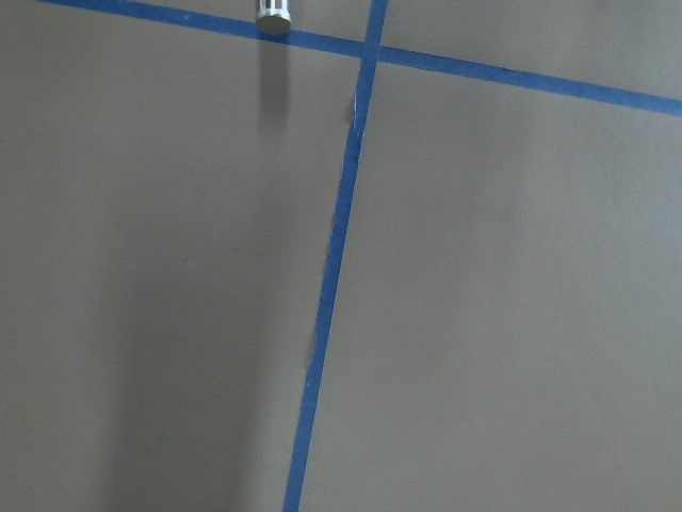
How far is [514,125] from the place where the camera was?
0.32 metres

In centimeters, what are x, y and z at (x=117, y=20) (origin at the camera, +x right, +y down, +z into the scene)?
(-14.2, -14.7, 31.0)

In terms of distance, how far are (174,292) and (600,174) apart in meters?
0.28

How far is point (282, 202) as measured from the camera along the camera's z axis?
313 mm

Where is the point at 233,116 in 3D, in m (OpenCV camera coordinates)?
(-0.069, -0.087, 0.312)

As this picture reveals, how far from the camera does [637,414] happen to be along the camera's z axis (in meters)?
0.32

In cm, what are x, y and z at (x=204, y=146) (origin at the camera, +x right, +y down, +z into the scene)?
(-8.7, -6.8, 31.2)

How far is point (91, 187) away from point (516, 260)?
274 millimetres

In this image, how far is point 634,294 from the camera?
31.8 centimetres

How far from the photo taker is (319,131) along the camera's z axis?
31.3 cm

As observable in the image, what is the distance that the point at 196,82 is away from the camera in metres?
0.31

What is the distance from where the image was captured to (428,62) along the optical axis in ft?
1.03

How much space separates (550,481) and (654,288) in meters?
0.14

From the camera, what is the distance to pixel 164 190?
312 mm

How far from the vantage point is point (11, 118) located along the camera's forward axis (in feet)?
1.01

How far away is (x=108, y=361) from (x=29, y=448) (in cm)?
7.5

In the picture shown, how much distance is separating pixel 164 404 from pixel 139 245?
0.10 m

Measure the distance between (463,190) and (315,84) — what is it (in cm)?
11.5
